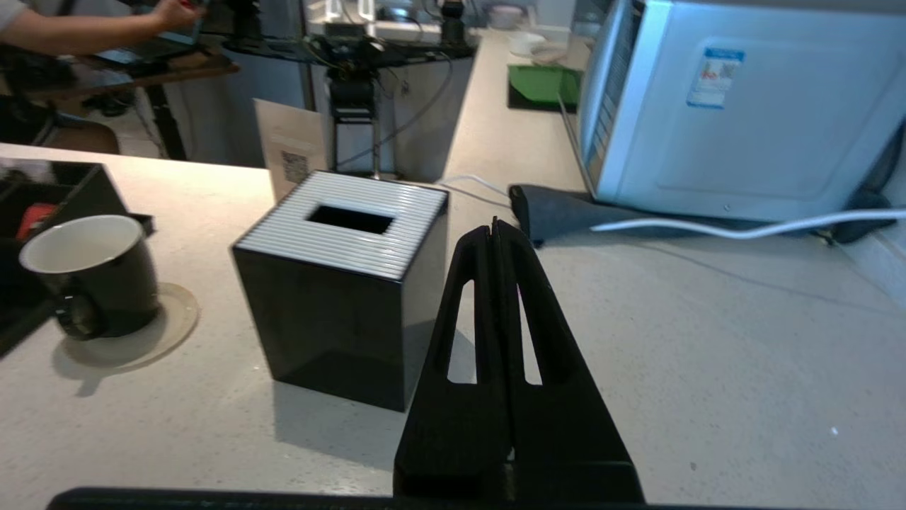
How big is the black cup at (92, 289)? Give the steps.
Real size ≈ 11.7 cm
Edges: (76, 219), (104, 337)
Size in pixels = √((104 - 76)² + (337 - 219)²) = 121 px
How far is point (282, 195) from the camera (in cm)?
61.2
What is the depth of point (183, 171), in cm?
71.0
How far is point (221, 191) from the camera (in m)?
0.669
